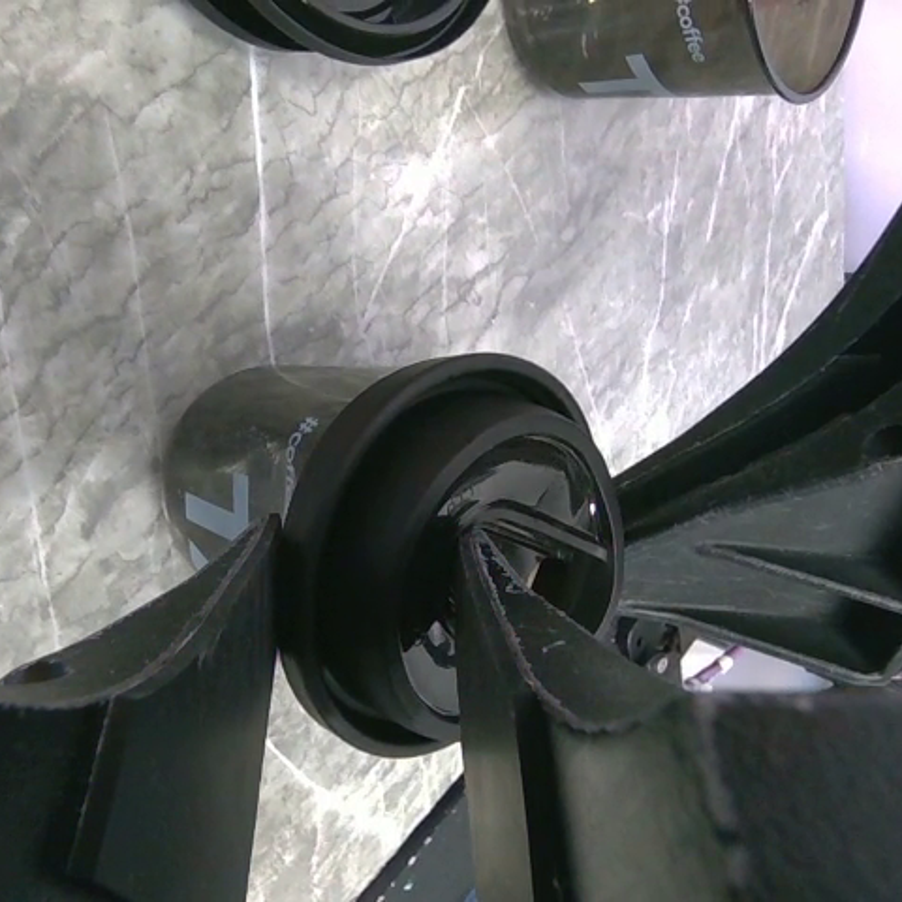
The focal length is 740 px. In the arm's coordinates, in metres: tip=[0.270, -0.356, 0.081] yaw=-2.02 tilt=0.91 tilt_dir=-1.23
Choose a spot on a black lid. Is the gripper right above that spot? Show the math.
Black lid: at (365, 470)
Going straight down, the gripper lands at: (368, 543)
Gap right in the picture ~ -0.006 m
Gap up in the picture ~ 0.018 m
Picture right, in the arm's axes = (cos(yaw), sin(yaw)) = (cos(-2.02), sin(-2.02)) = (-0.434, -0.901)
Picture up, in the arm's axes = (-sin(yaw), cos(yaw)) = (0.901, -0.434)
Move = gap right * picture right + gap up * picture up = -0.006 * (-0.434, -0.901) + 0.018 * (0.901, -0.434) = (0.019, -0.002) m
Goal = tip + move = (0.270, -0.356) + (0.019, -0.002) = (0.289, -0.358) m
Length of the move = sqrt(0.019**2 + (-0.002)**2) = 0.019 m
Lined up (within 0.02 m)? 0.019 < 0.02, so yes
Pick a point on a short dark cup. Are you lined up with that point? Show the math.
Short dark cup: at (228, 455)
Going straight down, the gripper lands at: (368, 543)
Gap right in the picture ~ -0.005 m
Gap up in the picture ~ 0.008 m
Picture right, in the arm's axes = (cos(yaw), sin(yaw)) = (cos(-2.02), sin(-2.02)) = (-0.434, -0.901)
Picture up, in the arm's axes = (-sin(yaw), cos(yaw)) = (0.901, -0.434)
Move = gap right * picture right + gap up * picture up = -0.005 * (-0.434, -0.901) + 0.008 * (0.901, -0.434) = (0.009, 0.001) m
Goal = tip + move = (0.270, -0.356) + (0.009, 0.001) = (0.279, -0.355) m
Length of the move = sqrt(0.009**2 + 0.001**2) = 0.009 m
Lined up (within 0.02 m)? 0.009 < 0.02, so yes
